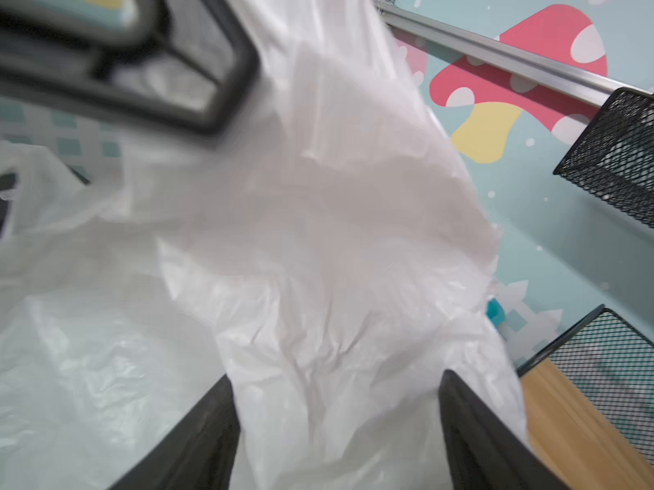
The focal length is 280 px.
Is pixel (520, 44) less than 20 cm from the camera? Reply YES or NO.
NO
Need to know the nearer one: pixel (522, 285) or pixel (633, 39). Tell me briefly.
Closer: pixel (633, 39)
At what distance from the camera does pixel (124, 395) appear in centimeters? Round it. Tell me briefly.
12 cm.
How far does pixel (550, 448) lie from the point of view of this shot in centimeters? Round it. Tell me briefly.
It's about 23 cm away.
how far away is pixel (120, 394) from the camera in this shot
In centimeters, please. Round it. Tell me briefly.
Roughly 11 cm.
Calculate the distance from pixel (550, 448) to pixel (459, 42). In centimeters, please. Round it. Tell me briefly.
Somewhere around 55 cm.
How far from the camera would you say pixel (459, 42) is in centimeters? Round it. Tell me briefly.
46 cm, roughly.
